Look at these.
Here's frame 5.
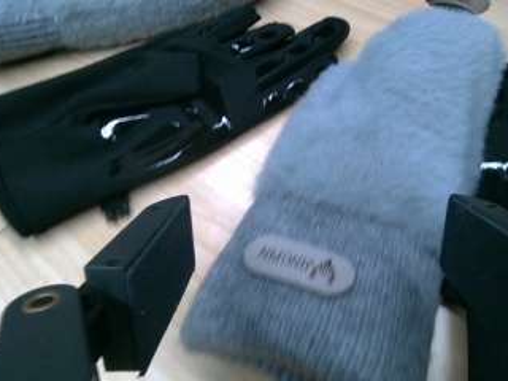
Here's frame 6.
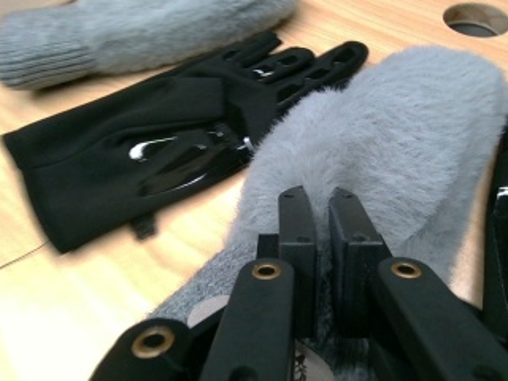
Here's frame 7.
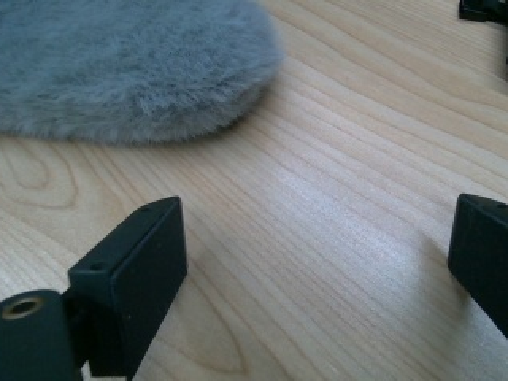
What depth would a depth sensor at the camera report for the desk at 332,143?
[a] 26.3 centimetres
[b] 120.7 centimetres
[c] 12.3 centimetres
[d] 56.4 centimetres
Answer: [c] 12.3 centimetres
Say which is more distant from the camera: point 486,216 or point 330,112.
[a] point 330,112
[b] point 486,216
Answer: [a] point 330,112
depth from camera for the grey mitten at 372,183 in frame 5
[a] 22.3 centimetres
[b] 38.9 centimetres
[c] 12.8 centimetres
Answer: [c] 12.8 centimetres
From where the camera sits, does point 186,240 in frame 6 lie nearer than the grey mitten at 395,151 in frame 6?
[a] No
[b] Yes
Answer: [a] No
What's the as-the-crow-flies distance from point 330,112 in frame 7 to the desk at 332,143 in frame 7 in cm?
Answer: 1.5 centimetres
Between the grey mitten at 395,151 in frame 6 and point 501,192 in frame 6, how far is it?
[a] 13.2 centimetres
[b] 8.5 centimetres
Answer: [b] 8.5 centimetres
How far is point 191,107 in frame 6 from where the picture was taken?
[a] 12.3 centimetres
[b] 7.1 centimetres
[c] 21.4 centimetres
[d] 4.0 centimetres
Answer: [c] 21.4 centimetres
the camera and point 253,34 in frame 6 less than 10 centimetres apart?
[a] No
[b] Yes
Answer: [a] No
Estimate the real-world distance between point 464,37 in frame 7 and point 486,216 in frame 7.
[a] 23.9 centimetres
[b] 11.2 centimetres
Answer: [b] 11.2 centimetres
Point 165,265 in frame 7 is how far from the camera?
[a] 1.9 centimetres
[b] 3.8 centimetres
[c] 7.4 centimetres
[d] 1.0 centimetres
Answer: [c] 7.4 centimetres
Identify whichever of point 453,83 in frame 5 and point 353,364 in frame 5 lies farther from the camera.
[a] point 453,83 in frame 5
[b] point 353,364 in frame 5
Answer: [a] point 453,83 in frame 5
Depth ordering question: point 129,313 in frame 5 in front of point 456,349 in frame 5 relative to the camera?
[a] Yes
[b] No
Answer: [a] Yes
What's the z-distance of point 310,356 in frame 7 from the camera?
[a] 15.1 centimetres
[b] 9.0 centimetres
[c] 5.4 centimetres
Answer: [b] 9.0 centimetres
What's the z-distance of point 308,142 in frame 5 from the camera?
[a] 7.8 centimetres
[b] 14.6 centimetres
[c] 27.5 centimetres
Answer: [b] 14.6 centimetres
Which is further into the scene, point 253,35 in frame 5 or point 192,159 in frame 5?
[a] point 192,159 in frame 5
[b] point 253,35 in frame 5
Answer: [b] point 253,35 in frame 5
